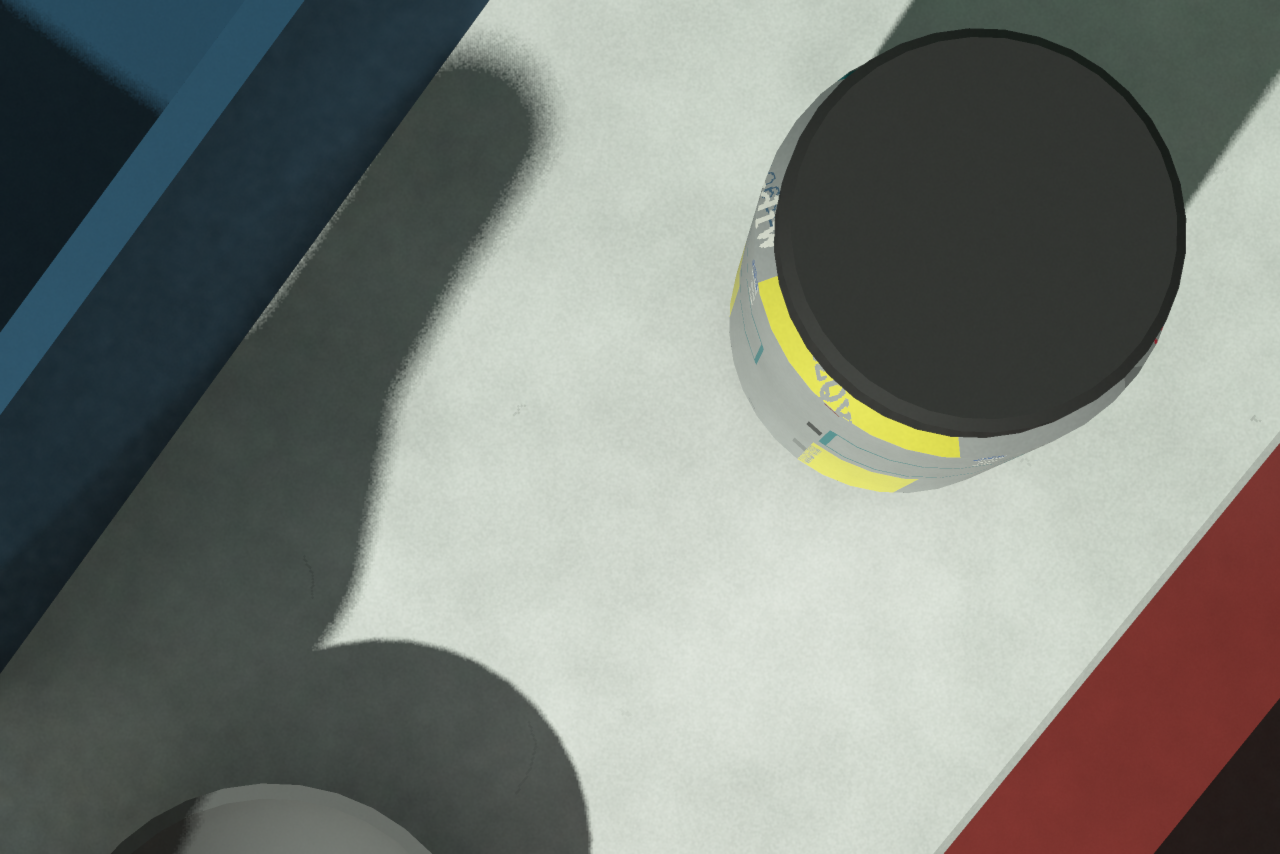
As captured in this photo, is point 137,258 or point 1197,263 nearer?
point 137,258

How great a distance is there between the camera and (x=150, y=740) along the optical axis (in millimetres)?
493

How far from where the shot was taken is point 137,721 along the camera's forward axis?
0.494 metres

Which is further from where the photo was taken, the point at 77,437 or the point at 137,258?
the point at 77,437

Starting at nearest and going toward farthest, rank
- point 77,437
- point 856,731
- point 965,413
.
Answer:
1. point 965,413
2. point 77,437
3. point 856,731

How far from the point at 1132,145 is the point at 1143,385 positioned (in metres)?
0.133

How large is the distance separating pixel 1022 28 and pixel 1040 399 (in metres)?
0.160

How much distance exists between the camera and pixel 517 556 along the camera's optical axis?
497 mm

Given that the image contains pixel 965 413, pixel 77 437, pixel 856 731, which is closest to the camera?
pixel 965 413

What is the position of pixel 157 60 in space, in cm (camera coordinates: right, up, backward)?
(-10.6, 8.0, -50.3)

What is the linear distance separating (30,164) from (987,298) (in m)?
0.231

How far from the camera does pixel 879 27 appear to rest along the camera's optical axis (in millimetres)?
508

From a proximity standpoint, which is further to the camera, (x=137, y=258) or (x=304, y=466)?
(x=304, y=466)

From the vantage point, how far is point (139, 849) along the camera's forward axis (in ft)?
1.504

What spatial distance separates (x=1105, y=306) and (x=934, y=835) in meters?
0.160

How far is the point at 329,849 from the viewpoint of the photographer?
48.1 centimetres

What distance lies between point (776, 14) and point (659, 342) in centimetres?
7.7

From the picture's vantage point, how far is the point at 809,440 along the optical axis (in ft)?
1.481

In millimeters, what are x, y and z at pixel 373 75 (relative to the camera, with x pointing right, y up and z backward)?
(-53, 70, -458)

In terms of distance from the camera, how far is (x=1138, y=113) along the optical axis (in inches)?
14.87

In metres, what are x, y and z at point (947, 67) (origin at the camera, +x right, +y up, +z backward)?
(0.051, 0.059, -0.378)

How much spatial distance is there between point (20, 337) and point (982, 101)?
163 mm

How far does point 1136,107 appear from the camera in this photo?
0.378 meters
